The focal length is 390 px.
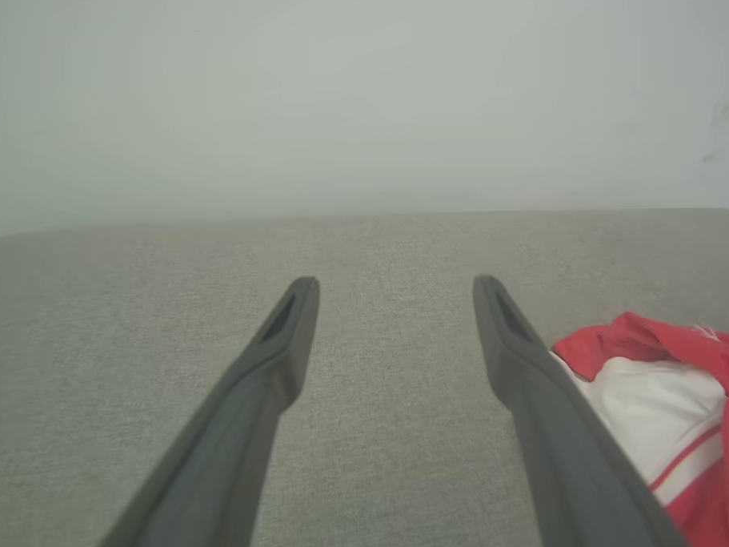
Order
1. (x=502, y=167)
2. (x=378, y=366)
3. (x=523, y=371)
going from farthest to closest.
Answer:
(x=502, y=167)
(x=378, y=366)
(x=523, y=371)

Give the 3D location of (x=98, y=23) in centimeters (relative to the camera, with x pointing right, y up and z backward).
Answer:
(-29.1, 27.4, -43.7)

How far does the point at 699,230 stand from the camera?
0.456 m

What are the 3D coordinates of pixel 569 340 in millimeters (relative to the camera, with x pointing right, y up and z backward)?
(157, -52, -288)

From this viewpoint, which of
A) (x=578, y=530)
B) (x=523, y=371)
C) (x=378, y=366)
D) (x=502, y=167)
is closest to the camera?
(x=578, y=530)

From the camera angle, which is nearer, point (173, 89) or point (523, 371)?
point (523, 371)

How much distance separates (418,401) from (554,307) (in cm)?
15.6

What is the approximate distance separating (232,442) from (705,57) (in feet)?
2.639

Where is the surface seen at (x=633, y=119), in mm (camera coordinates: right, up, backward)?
(437, 251, -579)

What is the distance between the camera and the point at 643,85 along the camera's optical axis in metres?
0.545

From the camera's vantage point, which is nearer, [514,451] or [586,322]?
[514,451]

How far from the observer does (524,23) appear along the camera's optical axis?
1.563 ft

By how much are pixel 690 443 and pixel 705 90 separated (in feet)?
2.188

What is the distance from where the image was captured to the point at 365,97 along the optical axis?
51.6cm

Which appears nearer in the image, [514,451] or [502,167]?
[514,451]

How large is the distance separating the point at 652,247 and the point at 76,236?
621 millimetres

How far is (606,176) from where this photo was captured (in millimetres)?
642

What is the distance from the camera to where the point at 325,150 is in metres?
0.558

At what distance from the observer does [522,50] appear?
19.58 inches

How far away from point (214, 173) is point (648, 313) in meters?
0.546

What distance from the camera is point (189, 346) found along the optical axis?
295 mm

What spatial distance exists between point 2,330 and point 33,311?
2.3cm

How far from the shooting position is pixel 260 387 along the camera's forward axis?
7.6 cm
